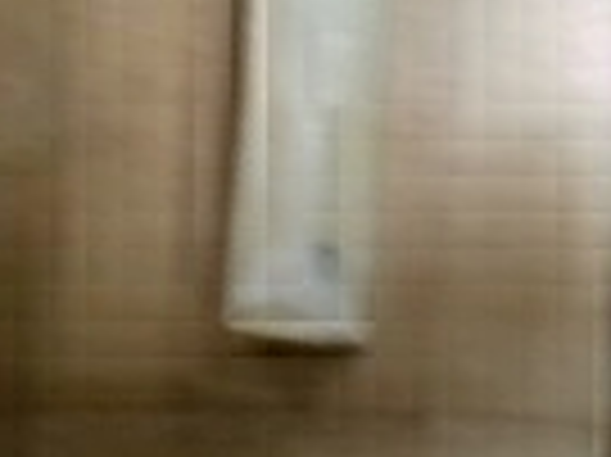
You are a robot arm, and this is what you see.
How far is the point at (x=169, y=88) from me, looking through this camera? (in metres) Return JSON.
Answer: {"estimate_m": 0.331}
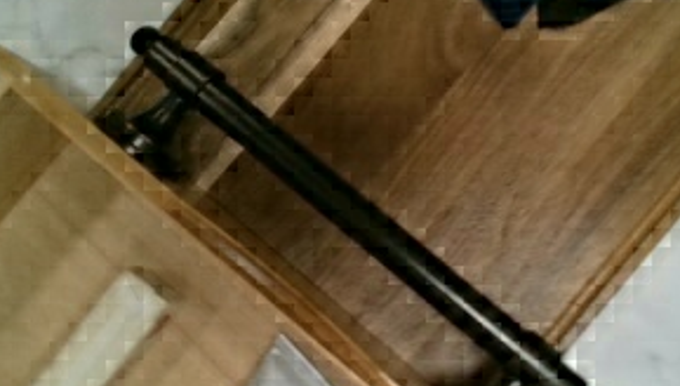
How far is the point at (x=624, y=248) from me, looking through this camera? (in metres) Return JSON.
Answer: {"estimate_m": 0.405}
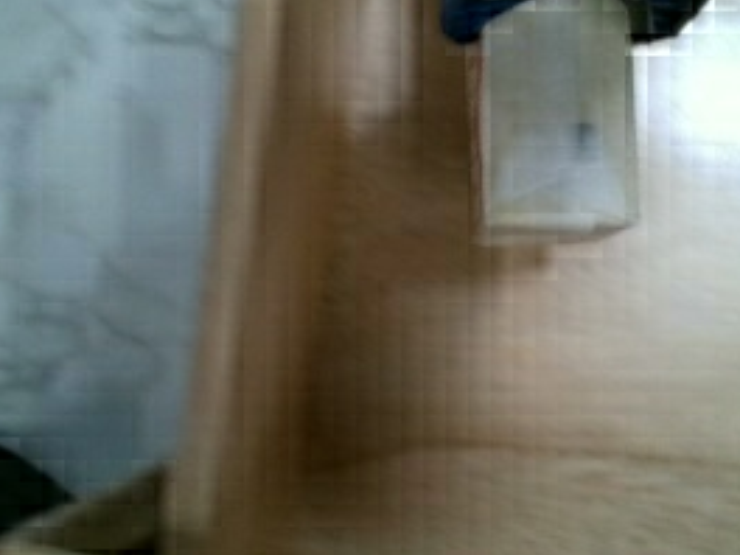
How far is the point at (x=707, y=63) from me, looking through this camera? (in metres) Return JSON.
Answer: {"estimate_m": 0.231}
